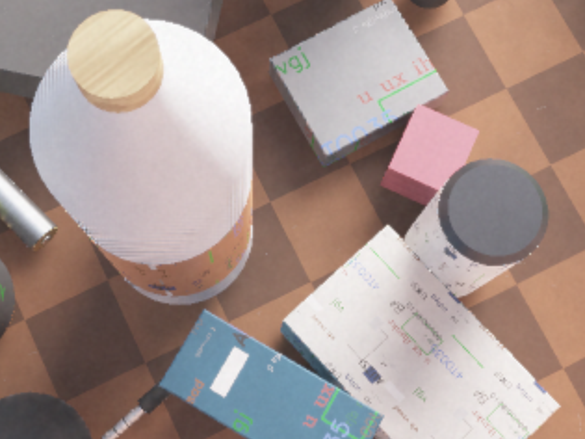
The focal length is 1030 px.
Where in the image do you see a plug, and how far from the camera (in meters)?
(140,410), 0.602 meters

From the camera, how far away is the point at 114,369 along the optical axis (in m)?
0.614

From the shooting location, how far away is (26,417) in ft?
1.782

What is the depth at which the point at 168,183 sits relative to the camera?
377 mm

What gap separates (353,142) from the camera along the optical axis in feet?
2.032

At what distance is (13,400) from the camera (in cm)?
55.5

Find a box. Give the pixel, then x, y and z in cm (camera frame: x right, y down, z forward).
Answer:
(418, 367), at (6.6, 7.8, 55.9)

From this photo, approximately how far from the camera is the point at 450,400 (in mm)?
556

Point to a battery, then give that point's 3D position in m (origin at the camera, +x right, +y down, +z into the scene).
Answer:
(6, 199), at (-0.172, -0.012, 0.610)

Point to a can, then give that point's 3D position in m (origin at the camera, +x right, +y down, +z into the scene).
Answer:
(480,224), at (0.089, 0.002, 0.502)
